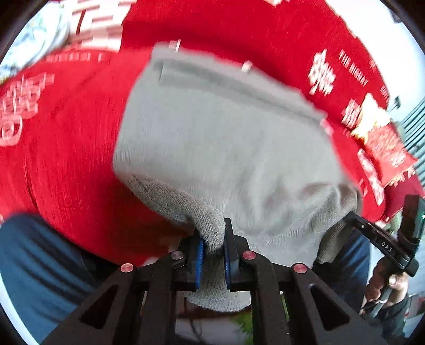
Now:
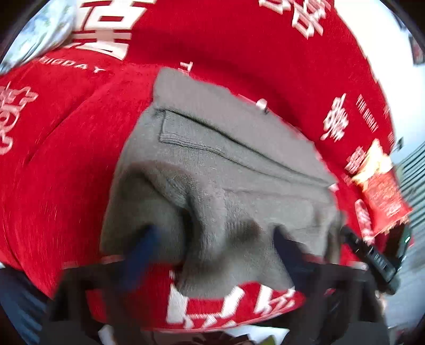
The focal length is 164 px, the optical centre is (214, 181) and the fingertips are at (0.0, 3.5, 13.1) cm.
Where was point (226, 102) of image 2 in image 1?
[214, 61]
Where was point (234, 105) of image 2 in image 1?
[221, 62]
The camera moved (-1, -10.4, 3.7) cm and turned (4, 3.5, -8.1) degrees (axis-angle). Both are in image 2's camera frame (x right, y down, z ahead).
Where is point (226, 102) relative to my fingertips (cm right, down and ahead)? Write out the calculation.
Same point in image 1: (214, 61)
Lens distortion: too large to triangulate
Depth ≈ 30.0 cm
Right of the camera ≈ 2.6 cm
Down from the camera ≈ -15.8 cm
From the fingertips = (right, down, depth) - fingertips = (2.6, -15.8, 30.0) - (0.0, 3.5, 13.1) = (2.6, -19.3, 16.9) cm
Would the fingertips close on that exact spot? no
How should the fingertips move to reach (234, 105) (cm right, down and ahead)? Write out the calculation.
Same point in image 1: (221, 62)
Lens distortion: too large to triangulate
Depth ≈ 31.3 cm
Right of the camera ≈ 4.3 cm
Down from the camera ≈ -15.8 cm
From the fingertips = (right, down, depth) - fingertips = (4.3, -15.8, 31.3) - (0.0, 3.5, 13.1) = (4.3, -19.3, 18.2) cm
Would the fingertips close on that exact spot? no
